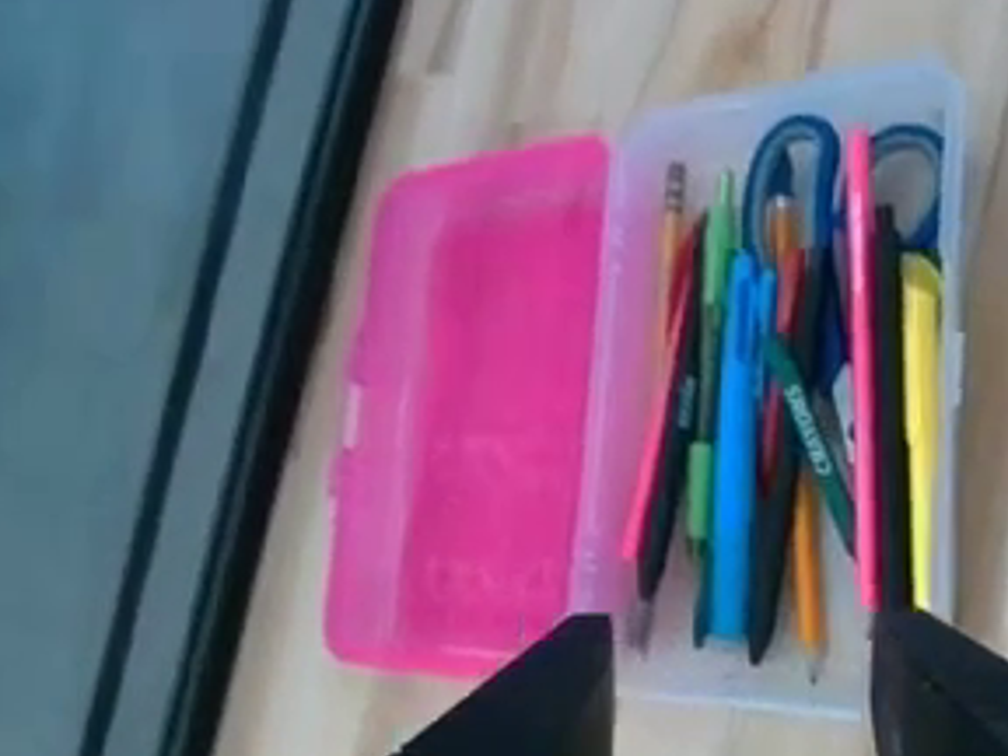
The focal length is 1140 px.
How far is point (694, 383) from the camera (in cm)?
40.9
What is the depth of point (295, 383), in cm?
56.4
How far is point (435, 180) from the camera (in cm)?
49.7
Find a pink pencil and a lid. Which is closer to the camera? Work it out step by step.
Pink pencil: at (859, 138), depth ≈ 38.6 cm
Lid: at (470, 351), depth ≈ 49.8 cm
Compare the depths: 38.6 < 49.8
Closer to the camera: pink pencil
